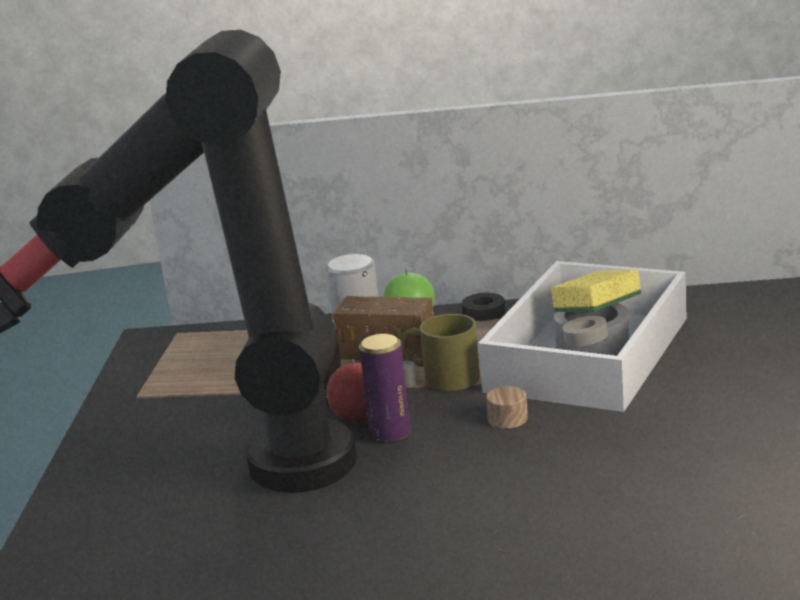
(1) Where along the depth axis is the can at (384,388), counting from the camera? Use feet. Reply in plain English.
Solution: Roughly 5.4 ft from the viewpoint.
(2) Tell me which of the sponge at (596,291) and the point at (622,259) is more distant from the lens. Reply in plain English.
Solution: Looks like the point at (622,259).
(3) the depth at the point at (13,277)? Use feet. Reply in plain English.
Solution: Looks like 5.4 ft.
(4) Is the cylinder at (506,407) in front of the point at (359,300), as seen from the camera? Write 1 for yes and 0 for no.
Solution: 1
